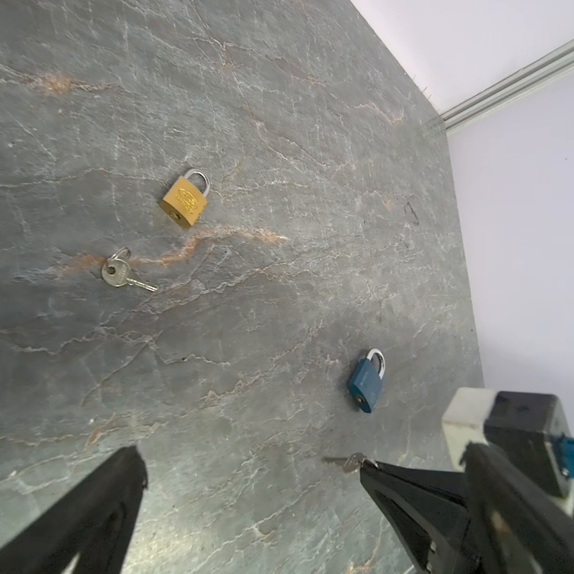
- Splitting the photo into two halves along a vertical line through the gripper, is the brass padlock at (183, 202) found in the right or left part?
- Left.
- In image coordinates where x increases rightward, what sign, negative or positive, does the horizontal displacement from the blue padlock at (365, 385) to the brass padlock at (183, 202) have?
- Negative.
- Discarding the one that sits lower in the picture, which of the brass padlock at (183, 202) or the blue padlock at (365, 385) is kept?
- The brass padlock.
